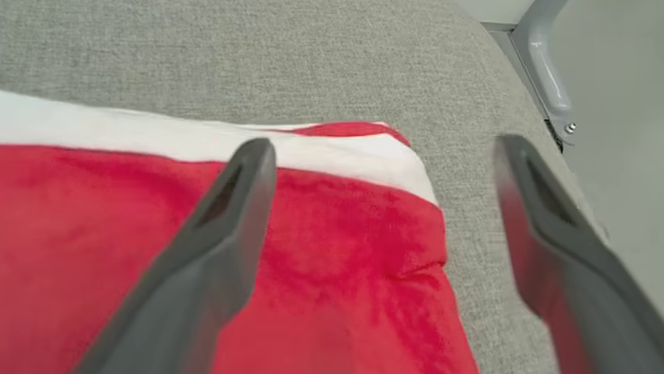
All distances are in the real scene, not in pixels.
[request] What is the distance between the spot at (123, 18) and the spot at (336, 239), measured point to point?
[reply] Straight-line distance, the spot at (123, 18) to the spot at (336, 239): 12.4 centimeters.
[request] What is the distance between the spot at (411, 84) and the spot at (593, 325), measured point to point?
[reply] Straight-line distance, the spot at (411, 84) to the spot at (593, 325): 19.7 centimeters.
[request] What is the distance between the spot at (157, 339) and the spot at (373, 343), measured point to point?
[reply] Straight-line distance, the spot at (157, 339) to the spot at (373, 343): 12.0 centimeters.
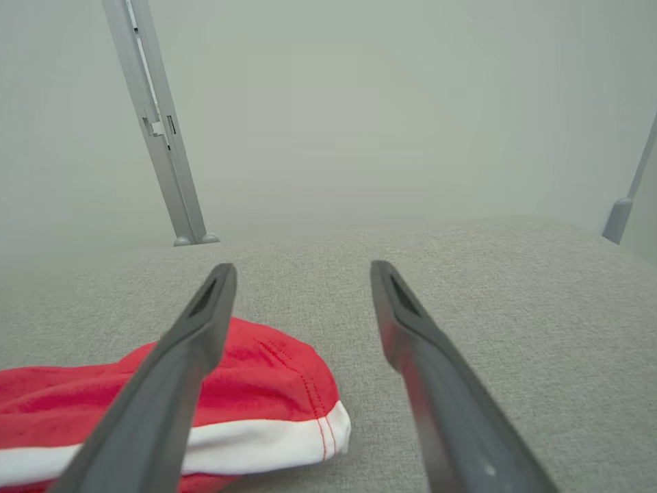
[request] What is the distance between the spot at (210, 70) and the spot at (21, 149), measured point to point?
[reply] Straight-line distance, the spot at (210, 70) to the spot at (21, 149): 43.6 centimeters.
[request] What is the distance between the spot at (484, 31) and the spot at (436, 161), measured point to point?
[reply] Straight-line distance, the spot at (484, 31) to the spot at (436, 161): 23.9 centimeters.
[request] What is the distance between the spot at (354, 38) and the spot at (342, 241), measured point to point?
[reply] Straight-line distance, the spot at (354, 38) to the spot at (342, 241): 40.6 centimeters.
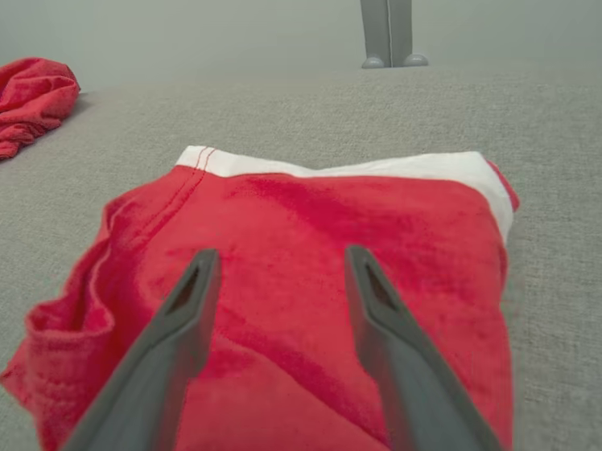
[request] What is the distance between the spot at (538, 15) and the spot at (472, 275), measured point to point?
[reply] Straight-line distance, the spot at (538, 15) to the spot at (472, 275): 55.5 centimeters.
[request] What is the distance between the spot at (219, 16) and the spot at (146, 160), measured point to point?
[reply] Straight-line distance, the spot at (219, 16) to the spot at (146, 160): 48.6 centimeters.
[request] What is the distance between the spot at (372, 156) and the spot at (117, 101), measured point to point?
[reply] Straight-line distance, the spot at (372, 156) to the spot at (117, 101): 32.9 centimeters.
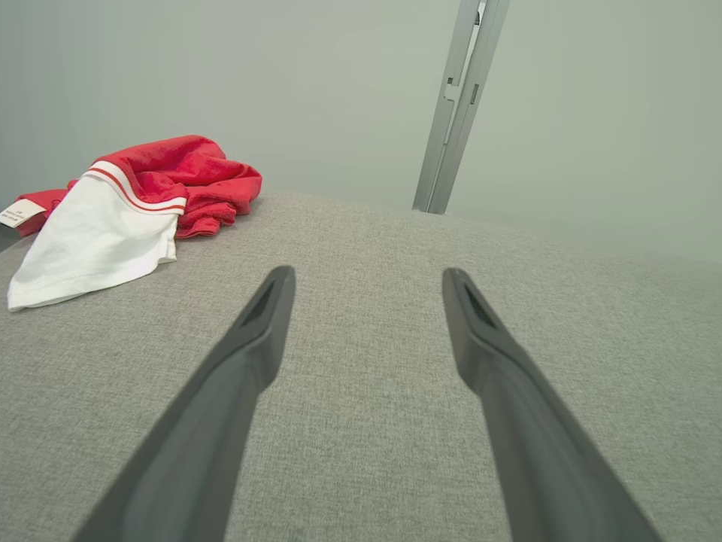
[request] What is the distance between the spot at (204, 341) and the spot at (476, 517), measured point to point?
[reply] Straight-line distance, the spot at (204, 341) to the spot at (476, 517): 18.3 centimeters.
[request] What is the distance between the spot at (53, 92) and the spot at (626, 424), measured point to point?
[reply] Straight-line distance, the spot at (53, 92) to the spot at (626, 424): 100.5 centimeters.
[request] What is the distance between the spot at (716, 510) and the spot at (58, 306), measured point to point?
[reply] Straight-line distance, the spot at (716, 510) to the spot at (58, 306): 42.3 centimeters.
